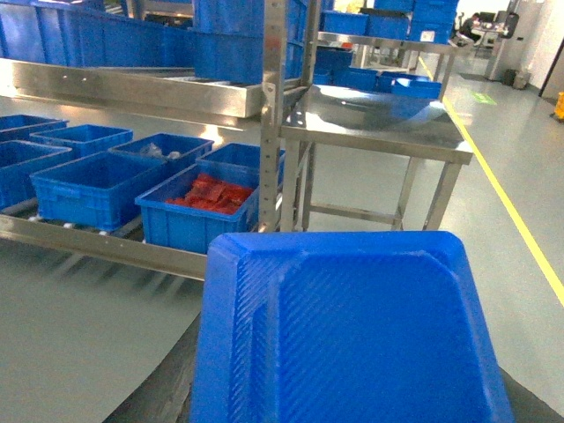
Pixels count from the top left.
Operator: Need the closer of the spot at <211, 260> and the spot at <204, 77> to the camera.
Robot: Depth-wise, of the spot at <211, 260> and the spot at <204, 77>, the nearer is the spot at <211, 260>.
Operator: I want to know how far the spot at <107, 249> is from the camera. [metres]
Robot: The camera sees the spot at <107, 249> at a depth of 1.23 m.
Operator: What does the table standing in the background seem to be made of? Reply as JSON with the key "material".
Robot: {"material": "metal"}
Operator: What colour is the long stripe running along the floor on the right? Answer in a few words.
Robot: Yellow
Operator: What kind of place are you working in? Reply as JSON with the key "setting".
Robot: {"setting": "an industrial or warehouse-like space with metal racks and tables"}
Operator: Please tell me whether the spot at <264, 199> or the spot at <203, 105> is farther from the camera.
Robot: Measured from the camera, the farther of the spot at <264, 199> and the spot at <203, 105> is the spot at <264, 199>.
